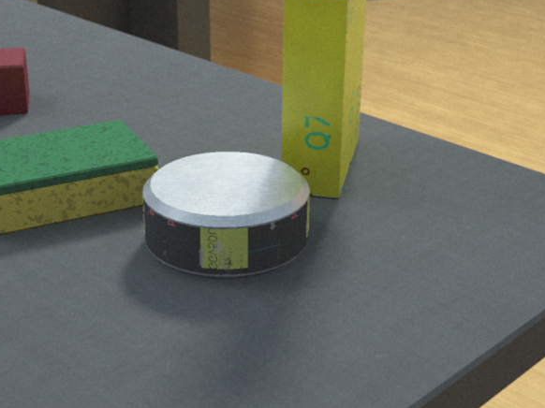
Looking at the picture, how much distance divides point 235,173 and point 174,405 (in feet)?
0.500

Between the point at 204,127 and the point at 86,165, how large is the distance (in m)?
0.143

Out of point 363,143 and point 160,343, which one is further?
point 363,143

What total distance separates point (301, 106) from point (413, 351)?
170 millimetres

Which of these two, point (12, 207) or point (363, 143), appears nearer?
point (12, 207)

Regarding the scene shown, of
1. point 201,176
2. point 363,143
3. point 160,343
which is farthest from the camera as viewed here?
point 363,143

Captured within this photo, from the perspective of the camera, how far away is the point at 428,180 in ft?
1.922

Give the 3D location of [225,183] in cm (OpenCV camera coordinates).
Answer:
(-2.4, -1.0, 49.6)

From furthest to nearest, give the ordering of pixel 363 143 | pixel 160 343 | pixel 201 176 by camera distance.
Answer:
pixel 363 143, pixel 201 176, pixel 160 343

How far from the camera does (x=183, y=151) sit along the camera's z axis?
622 millimetres

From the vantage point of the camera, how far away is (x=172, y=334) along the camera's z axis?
436 mm

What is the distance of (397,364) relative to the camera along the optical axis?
16.43 inches

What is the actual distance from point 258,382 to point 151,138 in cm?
27.3

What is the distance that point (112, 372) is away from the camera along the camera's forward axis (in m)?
0.410

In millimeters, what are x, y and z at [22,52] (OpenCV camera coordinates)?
(-176, -106, 685)

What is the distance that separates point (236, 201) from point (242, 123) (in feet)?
0.639

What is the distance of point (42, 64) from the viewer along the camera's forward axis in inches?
30.56

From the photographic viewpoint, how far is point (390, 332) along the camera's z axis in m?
0.439

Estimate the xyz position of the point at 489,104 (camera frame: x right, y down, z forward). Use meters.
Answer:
(0.625, -0.287, 2.827)

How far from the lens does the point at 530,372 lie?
5.447 feet

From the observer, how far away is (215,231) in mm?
463

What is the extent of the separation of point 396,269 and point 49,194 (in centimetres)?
18.7

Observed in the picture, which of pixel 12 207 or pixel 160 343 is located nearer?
pixel 160 343
